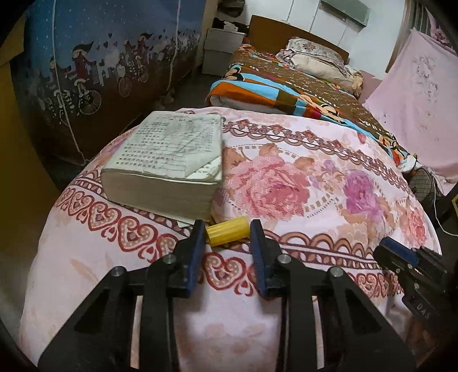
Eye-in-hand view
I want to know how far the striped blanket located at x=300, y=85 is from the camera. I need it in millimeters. Measured from the camera, the striped blanket located at x=300, y=85 is 932 millimeters away.
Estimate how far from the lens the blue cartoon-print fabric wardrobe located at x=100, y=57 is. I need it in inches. The z-distance from the camera to the blue cartoon-print fabric wardrobe located at x=100, y=57 is 14 inches.
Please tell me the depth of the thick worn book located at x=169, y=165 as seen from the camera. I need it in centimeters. The depth of the thick worn book located at x=169, y=165 is 12 centimeters.
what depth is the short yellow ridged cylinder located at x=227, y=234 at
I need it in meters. The distance between the lens and the short yellow ridged cylinder located at x=227, y=234 is 0.11 meters.
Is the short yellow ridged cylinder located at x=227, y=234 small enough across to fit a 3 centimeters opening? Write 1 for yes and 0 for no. 1
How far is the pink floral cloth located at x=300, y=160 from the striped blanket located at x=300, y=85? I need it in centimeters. A string stretched from the pink floral cloth located at x=300, y=160 to the striped blanket located at x=300, y=85 would measure 103 centimeters.
